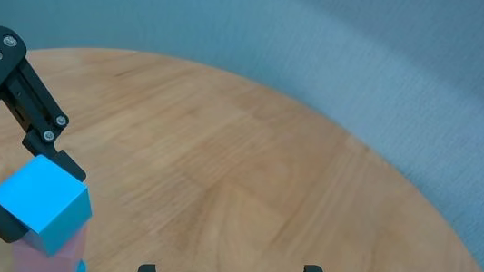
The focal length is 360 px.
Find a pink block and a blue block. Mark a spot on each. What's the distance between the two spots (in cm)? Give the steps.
Pink block: pixel (55, 269), depth: about 18.7 cm
Blue block: pixel (41, 194), depth: about 16.1 cm
Gap across the image: about 4.1 cm
Depth gap = 18.7 - 16.1 = 2.6 cm
Distance = sqrt(gap across the image^2 + depth gap^2) = sqrt(4.1^2 + 2.6^2) = 4.9 cm
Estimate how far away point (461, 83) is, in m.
0.402
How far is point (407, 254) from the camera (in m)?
0.354
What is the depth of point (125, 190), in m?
0.309
